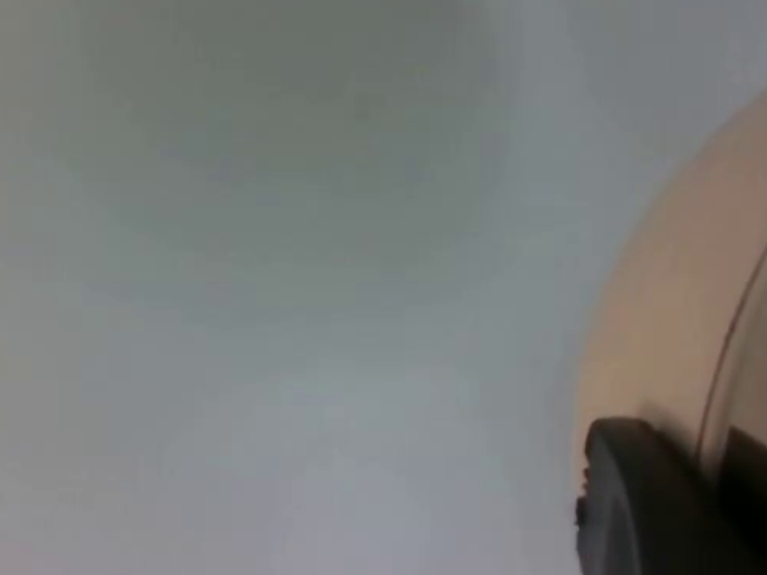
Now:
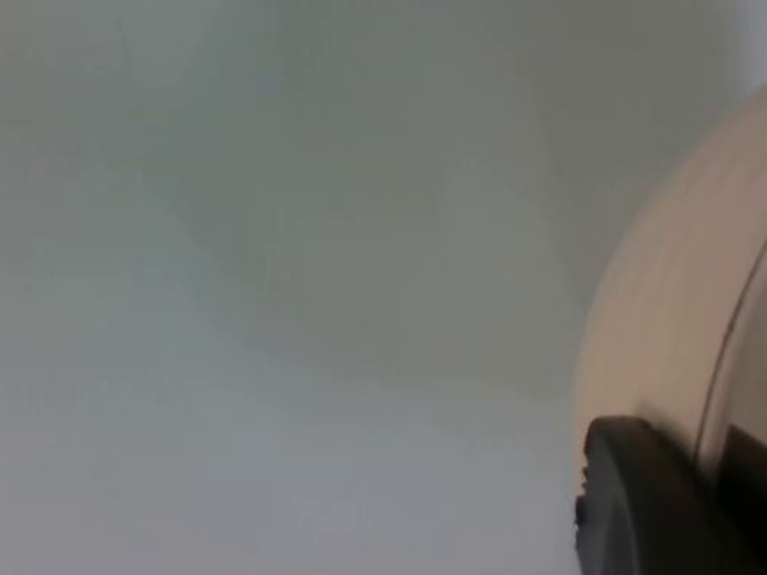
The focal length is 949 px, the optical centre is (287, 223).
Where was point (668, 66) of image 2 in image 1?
[450, 559]
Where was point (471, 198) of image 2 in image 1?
out of view
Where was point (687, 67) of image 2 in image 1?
[464, 558]
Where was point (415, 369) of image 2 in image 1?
out of view
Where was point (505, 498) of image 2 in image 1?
out of view
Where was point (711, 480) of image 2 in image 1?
on the gripper
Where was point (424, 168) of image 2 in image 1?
out of view
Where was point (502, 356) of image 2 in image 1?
out of view
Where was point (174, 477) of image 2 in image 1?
out of view
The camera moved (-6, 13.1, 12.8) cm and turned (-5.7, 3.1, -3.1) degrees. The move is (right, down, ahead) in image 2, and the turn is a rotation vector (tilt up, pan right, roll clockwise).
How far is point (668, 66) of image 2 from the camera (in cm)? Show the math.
In image 1: (450, 559)
Lens distortion: small
Corrected for the turn = (450, 559) rotated by (5.7, -3.1, 3.1) degrees = (378, 461)
Disparity in y = 461 - 66 = 395 px
Pixels from centre = 461 - 223 = 238 px
Depth = (focal length * move down - pixels from centre * move ahead) / disparity = (949 * 13.1 - 238 * 12.8) / 395 = (12431.9 - 3046.4) / 395 = 9385.5 / 395 = 23.8 cm
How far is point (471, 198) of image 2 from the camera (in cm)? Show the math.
In image 1: out of view, so can't triangulate
Estimated depth ≈ 23.5 cm
